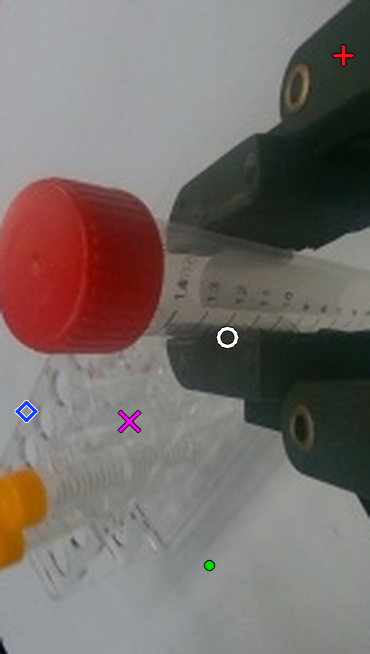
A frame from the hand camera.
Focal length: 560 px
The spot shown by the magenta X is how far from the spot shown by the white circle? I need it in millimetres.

about 156 mm

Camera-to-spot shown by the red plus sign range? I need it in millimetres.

about 65 mm

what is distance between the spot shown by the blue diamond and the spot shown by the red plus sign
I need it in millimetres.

about 252 mm

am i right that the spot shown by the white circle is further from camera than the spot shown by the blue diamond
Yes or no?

no

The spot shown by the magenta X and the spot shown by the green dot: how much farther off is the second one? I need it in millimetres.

about 73 mm

